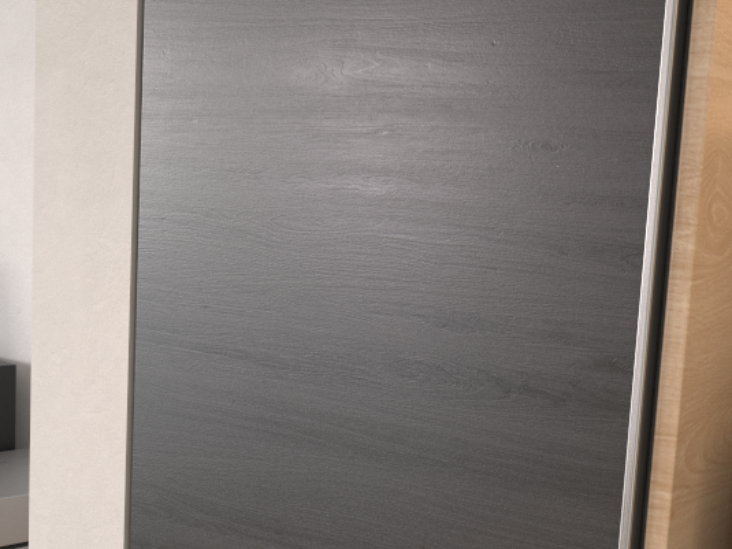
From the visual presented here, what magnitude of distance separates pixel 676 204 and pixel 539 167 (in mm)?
133

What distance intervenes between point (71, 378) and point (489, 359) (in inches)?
21.1

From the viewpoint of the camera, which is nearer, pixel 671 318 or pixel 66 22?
pixel 671 318

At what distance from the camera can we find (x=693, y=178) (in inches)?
42.5

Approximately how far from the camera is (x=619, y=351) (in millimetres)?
1116

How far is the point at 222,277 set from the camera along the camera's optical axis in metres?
1.33

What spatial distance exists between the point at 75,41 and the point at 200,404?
44 cm

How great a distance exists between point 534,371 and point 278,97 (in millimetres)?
394

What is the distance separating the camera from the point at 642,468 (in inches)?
43.9

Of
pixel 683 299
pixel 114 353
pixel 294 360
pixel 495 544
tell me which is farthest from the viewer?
pixel 114 353

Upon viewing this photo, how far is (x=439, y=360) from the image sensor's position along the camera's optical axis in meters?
1.20

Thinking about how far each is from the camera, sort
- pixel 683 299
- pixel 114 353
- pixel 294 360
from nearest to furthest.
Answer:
1. pixel 683 299
2. pixel 294 360
3. pixel 114 353

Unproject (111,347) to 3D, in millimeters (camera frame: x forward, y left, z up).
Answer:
(1402, 295, -84)

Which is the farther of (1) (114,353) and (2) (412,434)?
(1) (114,353)

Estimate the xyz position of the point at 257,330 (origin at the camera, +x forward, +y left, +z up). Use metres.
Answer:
(1.31, 0.12, -0.06)

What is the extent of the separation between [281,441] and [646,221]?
46 centimetres

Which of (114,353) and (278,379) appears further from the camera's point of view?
(114,353)

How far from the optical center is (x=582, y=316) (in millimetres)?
1131

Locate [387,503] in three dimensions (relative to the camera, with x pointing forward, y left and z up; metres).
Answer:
(1.24, -0.02, -0.24)

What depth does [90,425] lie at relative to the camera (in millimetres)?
1422

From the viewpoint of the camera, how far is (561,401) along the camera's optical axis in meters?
1.14

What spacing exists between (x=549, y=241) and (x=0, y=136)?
144cm

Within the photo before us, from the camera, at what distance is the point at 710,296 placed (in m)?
1.16
